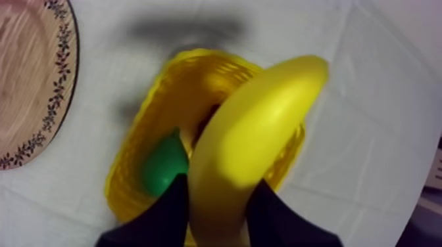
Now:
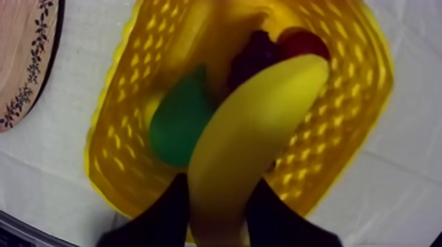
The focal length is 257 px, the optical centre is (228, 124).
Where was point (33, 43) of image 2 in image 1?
[50, 100]
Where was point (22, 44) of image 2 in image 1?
[39, 99]
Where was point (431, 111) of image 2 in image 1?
[354, 153]
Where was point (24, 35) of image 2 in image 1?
[41, 91]
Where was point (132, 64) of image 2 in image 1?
[139, 125]
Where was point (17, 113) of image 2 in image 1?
[28, 154]
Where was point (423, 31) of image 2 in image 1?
[341, 93]
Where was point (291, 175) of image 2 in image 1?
hidden
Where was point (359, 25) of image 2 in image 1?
hidden
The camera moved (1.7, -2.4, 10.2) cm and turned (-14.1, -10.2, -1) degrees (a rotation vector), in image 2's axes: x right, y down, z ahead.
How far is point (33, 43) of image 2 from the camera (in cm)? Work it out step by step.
Same point in image 1: (50, 100)
Lens distortion: too large to triangulate
Depth ≈ 19.6 cm
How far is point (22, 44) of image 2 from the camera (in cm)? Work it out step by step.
Same point in image 1: (39, 99)
Lens distortion: too large to triangulate
Depth ≈ 19.7 cm
